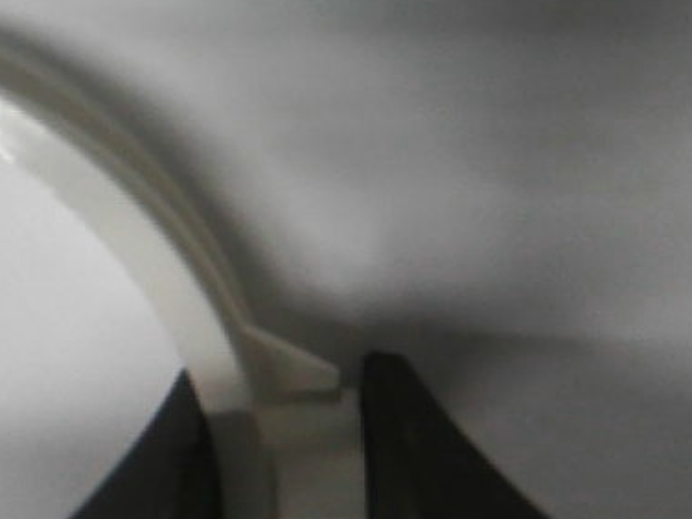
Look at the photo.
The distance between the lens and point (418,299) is 12.5 centimeters.
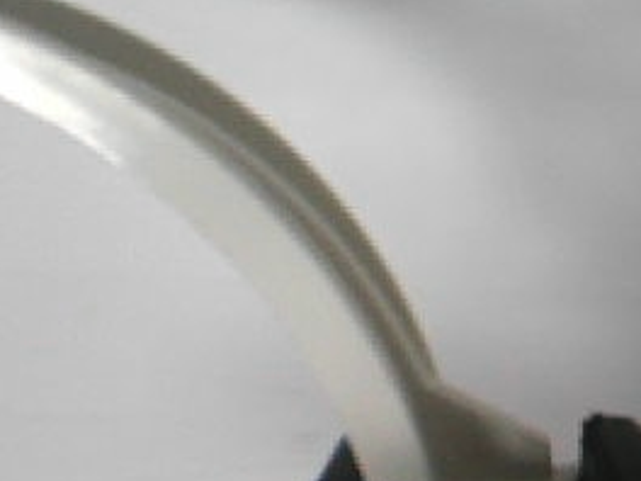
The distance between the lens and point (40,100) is 10.4 centimeters.
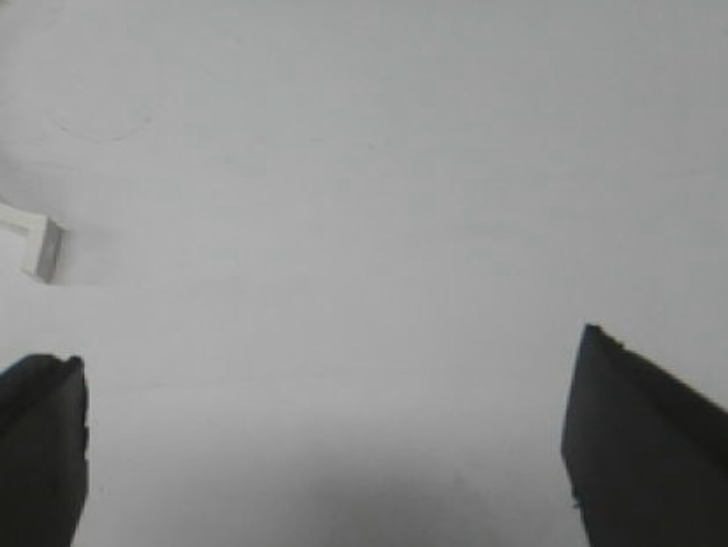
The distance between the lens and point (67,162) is 32.8 centimeters.
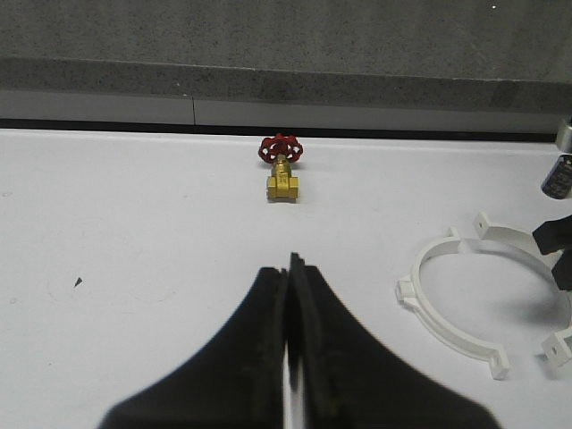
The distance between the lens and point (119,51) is 51.4 centimeters.
